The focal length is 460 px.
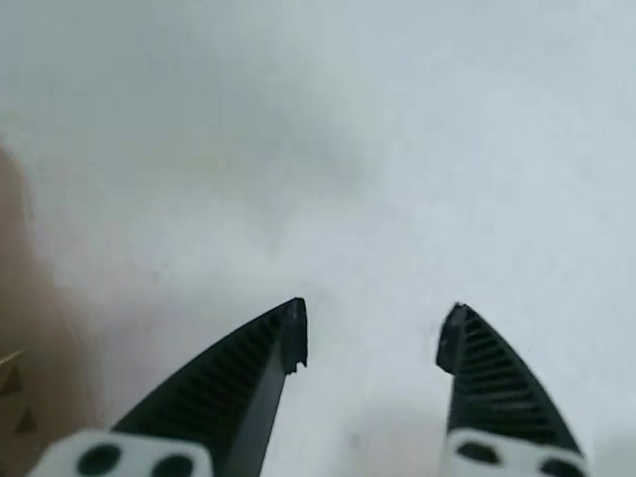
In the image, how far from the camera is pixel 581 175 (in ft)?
0.57

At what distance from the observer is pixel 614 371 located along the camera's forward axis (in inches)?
7.29

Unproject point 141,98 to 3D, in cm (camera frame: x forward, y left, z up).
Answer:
(16.7, 6.4, 5.0)

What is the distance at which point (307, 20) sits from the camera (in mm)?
165

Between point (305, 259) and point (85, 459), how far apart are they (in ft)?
0.37

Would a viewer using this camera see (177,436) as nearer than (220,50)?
Yes

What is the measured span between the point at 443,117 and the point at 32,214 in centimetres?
15.6

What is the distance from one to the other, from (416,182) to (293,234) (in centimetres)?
5.1

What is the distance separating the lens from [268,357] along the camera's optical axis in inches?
4.29

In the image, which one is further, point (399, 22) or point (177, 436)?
point (399, 22)

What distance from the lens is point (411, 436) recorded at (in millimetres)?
187

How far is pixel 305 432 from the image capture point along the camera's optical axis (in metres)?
0.19

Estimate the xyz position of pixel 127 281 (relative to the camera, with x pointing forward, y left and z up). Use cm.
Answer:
(17.6, 7.2, -1.6)

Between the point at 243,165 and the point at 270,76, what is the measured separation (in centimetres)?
3.3

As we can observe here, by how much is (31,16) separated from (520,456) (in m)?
0.20

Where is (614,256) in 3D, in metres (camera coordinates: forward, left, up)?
(0.179, -0.116, -0.007)

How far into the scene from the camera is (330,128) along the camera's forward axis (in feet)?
0.56

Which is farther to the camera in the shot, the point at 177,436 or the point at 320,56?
the point at 320,56

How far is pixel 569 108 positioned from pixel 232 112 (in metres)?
0.12

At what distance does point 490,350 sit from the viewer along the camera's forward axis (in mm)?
105

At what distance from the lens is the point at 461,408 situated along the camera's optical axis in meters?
0.09
